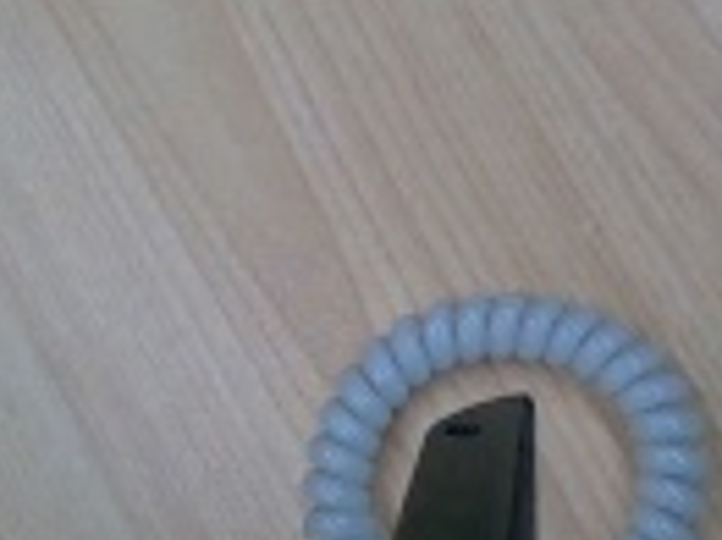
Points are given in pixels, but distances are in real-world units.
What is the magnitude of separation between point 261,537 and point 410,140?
0.059m

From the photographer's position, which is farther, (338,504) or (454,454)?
(338,504)

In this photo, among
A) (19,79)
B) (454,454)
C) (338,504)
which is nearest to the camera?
(454,454)

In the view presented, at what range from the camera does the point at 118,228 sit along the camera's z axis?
18.4 cm

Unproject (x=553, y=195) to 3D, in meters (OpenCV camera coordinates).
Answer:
(0.027, -0.010, 0.167)

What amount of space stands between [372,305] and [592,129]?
0.040m

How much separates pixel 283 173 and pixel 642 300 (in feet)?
0.180

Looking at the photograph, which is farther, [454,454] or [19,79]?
[19,79]

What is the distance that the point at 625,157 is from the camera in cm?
16.6

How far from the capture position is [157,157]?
185 millimetres

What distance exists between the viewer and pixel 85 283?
0.603 ft

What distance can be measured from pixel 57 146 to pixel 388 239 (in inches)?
2.06

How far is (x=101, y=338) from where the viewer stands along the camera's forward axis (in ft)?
0.594

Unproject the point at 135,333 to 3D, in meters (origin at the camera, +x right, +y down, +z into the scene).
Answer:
(-0.031, 0.010, 0.180)

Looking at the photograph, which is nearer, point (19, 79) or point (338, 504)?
point (338, 504)

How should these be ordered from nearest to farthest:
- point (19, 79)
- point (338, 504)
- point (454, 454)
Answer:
point (454, 454), point (338, 504), point (19, 79)

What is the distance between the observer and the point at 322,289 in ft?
0.569

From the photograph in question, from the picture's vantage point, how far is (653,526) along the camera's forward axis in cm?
14.8

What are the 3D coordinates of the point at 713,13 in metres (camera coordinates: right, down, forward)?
(0.050, -0.036, 0.167)

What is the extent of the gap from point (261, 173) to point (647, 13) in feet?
0.195

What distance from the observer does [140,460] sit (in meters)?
0.175

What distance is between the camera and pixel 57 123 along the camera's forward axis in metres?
0.191
